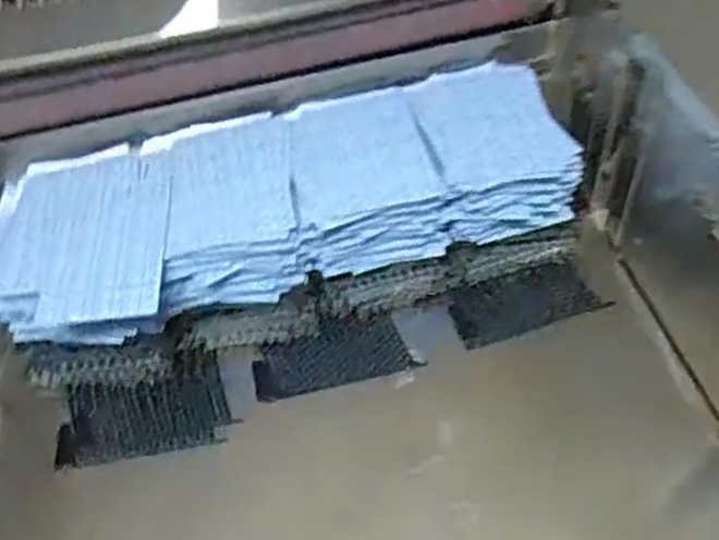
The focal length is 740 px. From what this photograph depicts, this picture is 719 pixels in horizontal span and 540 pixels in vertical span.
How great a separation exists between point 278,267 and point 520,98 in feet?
1.026

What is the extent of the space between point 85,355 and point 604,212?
1.959 feet

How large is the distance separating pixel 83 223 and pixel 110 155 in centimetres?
9.1

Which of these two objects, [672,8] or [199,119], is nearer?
[672,8]

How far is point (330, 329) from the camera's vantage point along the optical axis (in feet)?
2.588

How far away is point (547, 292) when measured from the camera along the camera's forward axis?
0.808 meters

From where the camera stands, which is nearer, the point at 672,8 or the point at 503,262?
the point at 672,8

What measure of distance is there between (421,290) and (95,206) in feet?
1.155

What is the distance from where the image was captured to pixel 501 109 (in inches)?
30.48

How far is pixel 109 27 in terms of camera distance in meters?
0.901

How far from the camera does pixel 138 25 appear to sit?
0.909 metres

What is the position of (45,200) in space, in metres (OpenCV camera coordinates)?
(-0.329, -0.072, 0.773)

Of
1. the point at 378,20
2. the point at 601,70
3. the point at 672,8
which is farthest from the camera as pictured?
the point at 378,20

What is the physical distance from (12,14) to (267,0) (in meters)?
0.307

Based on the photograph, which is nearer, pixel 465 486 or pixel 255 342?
pixel 465 486

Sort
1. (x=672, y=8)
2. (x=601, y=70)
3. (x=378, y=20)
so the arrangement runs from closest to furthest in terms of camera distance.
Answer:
(x=672, y=8) → (x=601, y=70) → (x=378, y=20)

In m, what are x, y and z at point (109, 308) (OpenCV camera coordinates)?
(-0.233, 0.036, 0.688)

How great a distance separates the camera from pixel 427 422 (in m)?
0.730

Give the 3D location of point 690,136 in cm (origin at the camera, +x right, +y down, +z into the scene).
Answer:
(29.1, -11.7, 64.9)

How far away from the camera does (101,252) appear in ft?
2.390

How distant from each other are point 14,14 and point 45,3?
3.8 cm

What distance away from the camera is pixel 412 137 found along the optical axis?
2.512 ft

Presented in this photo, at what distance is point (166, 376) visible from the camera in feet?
2.527
